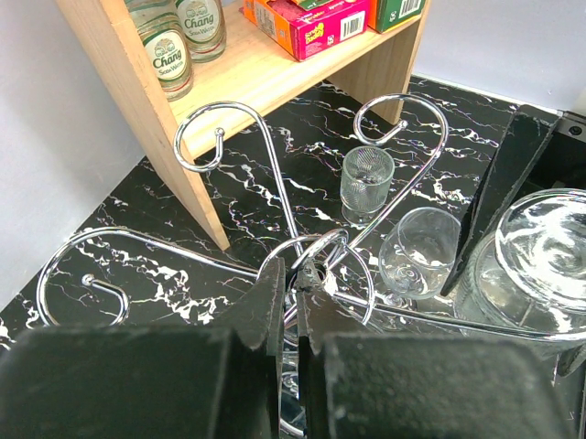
**camera-to-spot at column 438, row 202 minus camera-to-spot at column 533, row 271 in cm? Digits only.**
42.3

**How far off is the spot at column 27, row 191 from the spot at column 422, row 156 in cm? Digits only.**
60.6

**Check which of the spot at column 27, row 191 and the spot at column 422, row 156 is farther from the camera.**
spot at column 422, row 156

**i need the depth for the spot at column 406, row 115
(in cm) Digits only.**
67.2

**What's the depth to the spot at column 342, row 143 in cm? Digits only.**
64.5

**does the camera sit more than 90 cm from the spot at column 516, row 45
(yes/no)**
No.

